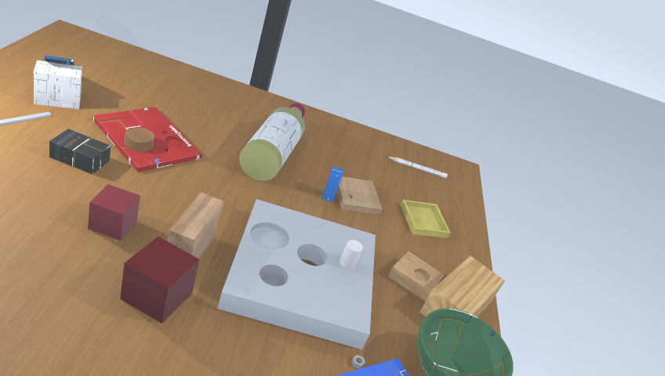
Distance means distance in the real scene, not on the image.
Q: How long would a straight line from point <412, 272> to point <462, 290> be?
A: 7.5 cm.
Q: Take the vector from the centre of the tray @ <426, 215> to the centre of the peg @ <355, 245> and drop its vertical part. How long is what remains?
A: 22.9 cm.
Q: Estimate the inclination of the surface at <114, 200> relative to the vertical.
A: 90°.
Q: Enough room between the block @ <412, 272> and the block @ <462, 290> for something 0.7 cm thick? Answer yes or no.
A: No.
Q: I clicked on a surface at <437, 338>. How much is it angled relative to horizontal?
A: 52°.
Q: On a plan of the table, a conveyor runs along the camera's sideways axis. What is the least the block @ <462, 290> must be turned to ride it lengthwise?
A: 50°.
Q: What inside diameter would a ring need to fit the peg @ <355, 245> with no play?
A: 2.1 cm.
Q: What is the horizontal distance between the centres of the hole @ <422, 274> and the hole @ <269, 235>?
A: 21.9 cm.
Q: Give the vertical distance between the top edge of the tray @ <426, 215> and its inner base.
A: 0.8 cm.
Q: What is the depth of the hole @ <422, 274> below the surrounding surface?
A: 0.6 cm.
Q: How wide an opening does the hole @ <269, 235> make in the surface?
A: 5.2 cm.
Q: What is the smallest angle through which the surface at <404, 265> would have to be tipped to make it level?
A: 0°.
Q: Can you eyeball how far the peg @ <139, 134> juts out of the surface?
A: 1.6 cm.
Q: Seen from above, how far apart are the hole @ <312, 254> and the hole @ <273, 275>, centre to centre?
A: 7.0 cm.
